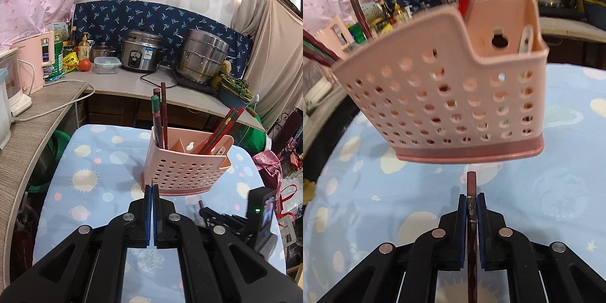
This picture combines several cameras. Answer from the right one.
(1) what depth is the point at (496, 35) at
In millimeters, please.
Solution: 129 mm
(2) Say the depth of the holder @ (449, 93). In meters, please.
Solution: 0.119 m
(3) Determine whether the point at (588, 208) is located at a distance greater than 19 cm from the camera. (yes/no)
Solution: no
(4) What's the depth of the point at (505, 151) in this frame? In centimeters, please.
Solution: 16.2 cm
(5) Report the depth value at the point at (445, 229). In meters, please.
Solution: 0.081 m
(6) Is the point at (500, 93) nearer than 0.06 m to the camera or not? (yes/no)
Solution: no
